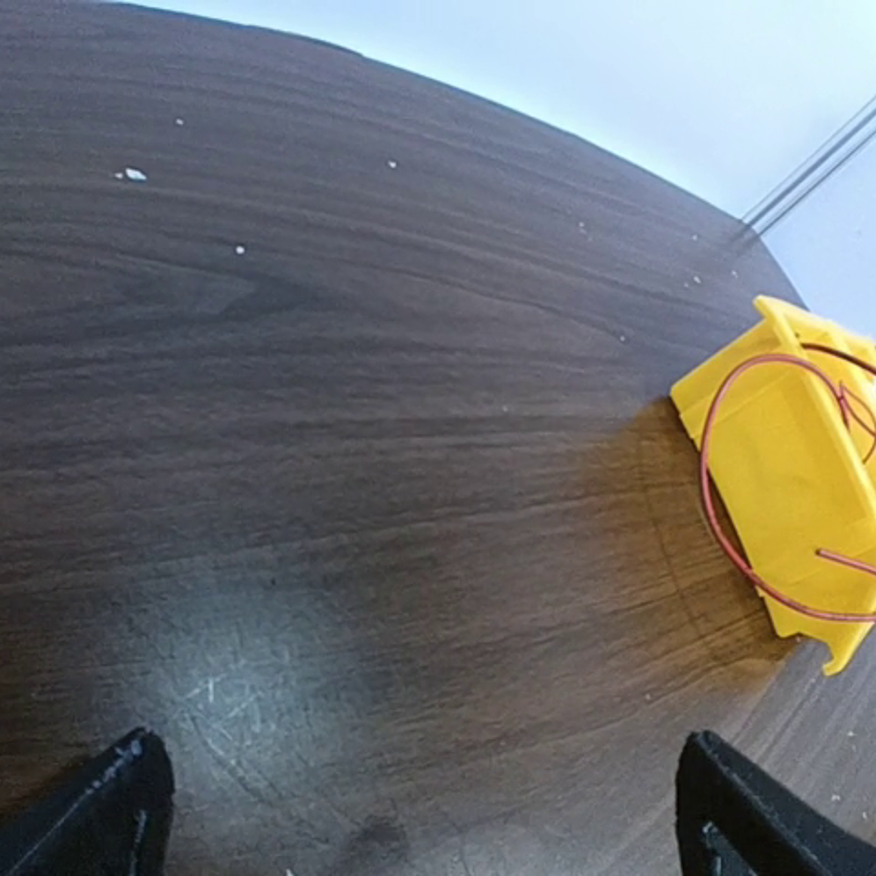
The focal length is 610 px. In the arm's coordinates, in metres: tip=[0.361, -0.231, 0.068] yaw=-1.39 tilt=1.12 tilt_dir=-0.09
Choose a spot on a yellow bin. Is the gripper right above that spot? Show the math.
Yellow bin: at (816, 479)
Going straight down, the gripper lands at: (309, 790)
Offset right in the image: about 0.209 m
Offset up in the image: about 0.124 m
Image right, in the arm's axes = (cos(yaw), sin(yaw)) = (cos(-1.39), sin(-1.39)) = (0.180, -0.984)
Image up, in the arm's axes = (-sin(yaw), cos(yaw)) = (0.984, 0.180)
Move = offset right * image right + offset up * image up = 0.209 * (0.180, -0.984) + 0.124 * (0.984, 0.180) = (0.160, -0.183) m
New position = tip + move = (0.361, -0.231) + (0.160, -0.183) = (0.521, -0.414) m
Length of the move = sqrt(0.160^2 + (-0.183)^2) = 0.243 m
Lined up (within 0.02 m)? 0.243 >= 0.02, so no
